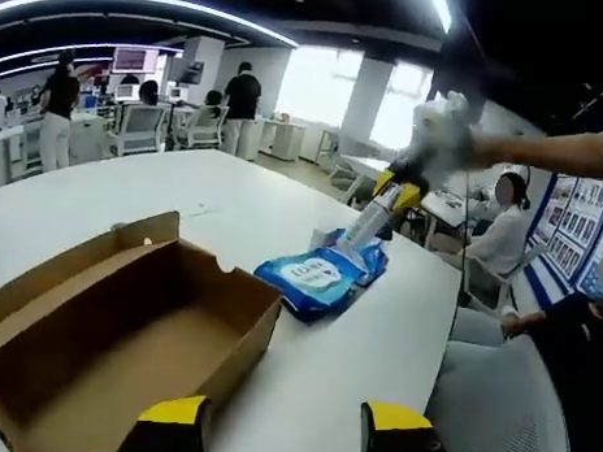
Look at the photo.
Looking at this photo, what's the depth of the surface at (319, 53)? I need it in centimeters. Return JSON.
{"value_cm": 449.9}
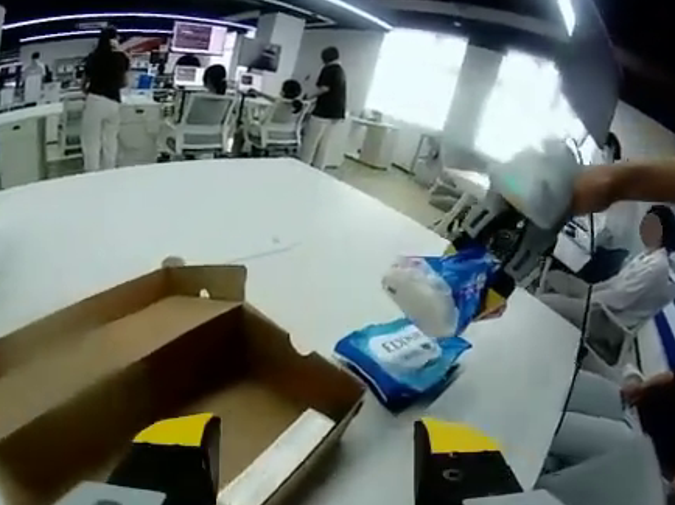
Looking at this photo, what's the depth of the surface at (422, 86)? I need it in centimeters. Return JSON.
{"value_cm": 436.8}
